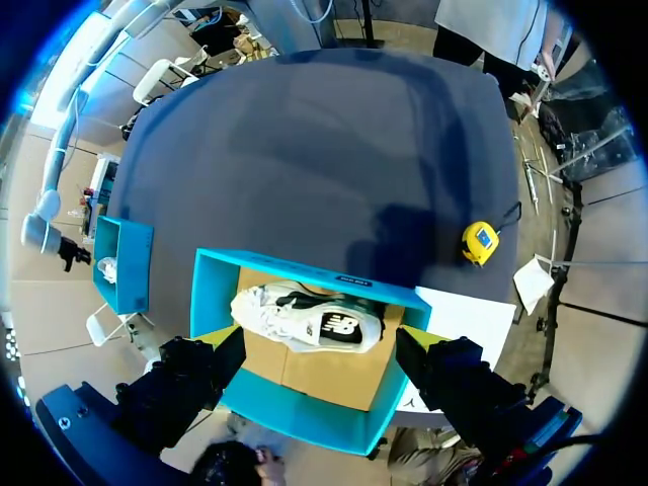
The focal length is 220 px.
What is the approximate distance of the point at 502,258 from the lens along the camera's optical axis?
32.6 cm

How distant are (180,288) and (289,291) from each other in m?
0.372

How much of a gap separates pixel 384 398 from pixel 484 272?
1.004ft

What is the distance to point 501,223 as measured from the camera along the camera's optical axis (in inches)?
12.92

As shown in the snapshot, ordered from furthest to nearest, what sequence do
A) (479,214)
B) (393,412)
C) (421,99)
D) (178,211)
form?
(178,211) → (421,99) → (479,214) → (393,412)

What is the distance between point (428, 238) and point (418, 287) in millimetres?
93

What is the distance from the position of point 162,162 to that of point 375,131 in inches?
28.34

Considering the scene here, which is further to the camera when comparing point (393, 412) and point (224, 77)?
point (224, 77)

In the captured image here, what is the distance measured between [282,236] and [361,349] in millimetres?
269

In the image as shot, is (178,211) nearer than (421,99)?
No

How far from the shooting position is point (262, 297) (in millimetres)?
364

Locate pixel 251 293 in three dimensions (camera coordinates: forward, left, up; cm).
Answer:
(37.0, 12.8, -8.2)

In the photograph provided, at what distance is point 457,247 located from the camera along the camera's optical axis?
35.4 cm

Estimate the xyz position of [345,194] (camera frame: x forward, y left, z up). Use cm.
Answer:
(41.1, -4.6, 10.4)

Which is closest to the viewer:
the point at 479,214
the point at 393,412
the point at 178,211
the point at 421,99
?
the point at 393,412

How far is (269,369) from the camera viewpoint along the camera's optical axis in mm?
425

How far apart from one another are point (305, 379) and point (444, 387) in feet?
1.391

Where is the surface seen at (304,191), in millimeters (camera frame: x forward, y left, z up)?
(432, 37, 116)

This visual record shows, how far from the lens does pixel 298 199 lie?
43.4cm

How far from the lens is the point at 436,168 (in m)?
0.368

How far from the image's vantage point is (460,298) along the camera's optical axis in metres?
0.344

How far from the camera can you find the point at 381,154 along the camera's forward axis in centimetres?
39.7

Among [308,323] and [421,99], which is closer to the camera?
[308,323]
